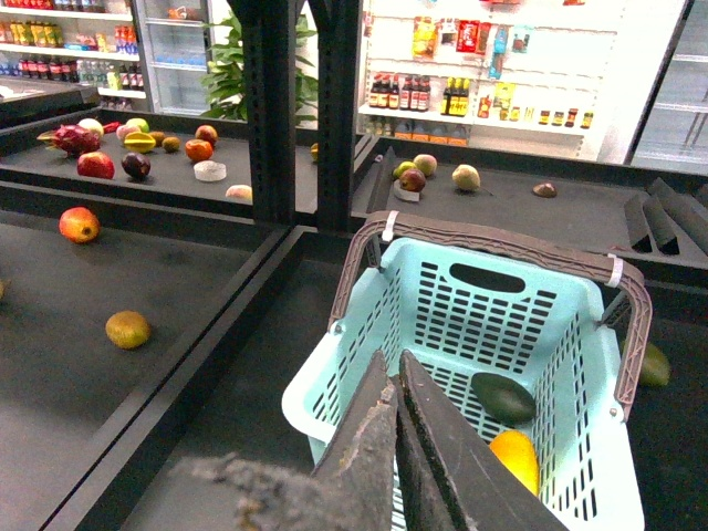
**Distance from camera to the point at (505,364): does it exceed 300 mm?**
yes

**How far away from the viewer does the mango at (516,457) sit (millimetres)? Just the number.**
491

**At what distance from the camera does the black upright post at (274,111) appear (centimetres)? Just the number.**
86.4

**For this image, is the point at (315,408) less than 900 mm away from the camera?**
yes

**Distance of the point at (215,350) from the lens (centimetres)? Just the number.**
62.7

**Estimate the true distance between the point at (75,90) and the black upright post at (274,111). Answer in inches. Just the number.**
54.6

